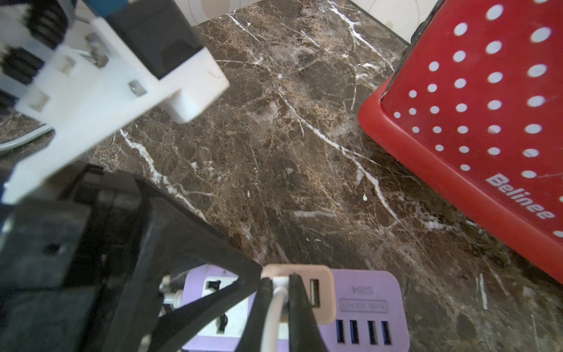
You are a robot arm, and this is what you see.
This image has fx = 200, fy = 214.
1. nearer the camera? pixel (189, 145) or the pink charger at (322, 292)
Going with the pink charger at (322, 292).
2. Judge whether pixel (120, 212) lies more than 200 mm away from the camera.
no
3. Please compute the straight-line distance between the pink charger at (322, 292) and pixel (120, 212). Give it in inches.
I get 3.9 in.
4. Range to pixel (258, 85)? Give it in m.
Maybe 0.270 m.
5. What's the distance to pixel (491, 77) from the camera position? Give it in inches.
The depth is 4.9 in.
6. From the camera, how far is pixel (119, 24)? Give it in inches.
3.0 in, roughly.
